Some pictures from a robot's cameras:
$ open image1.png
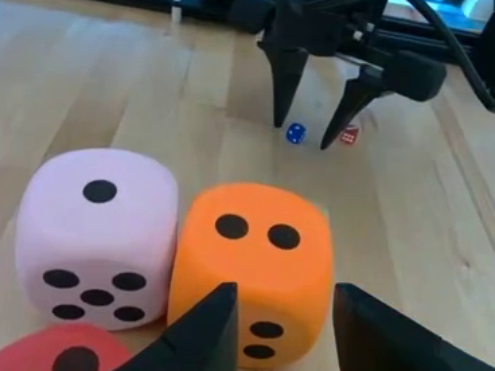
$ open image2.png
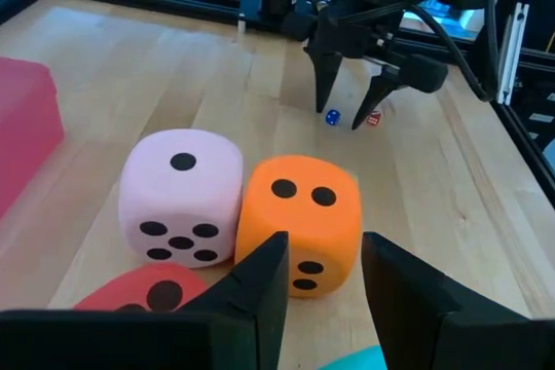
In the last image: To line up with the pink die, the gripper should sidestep left.
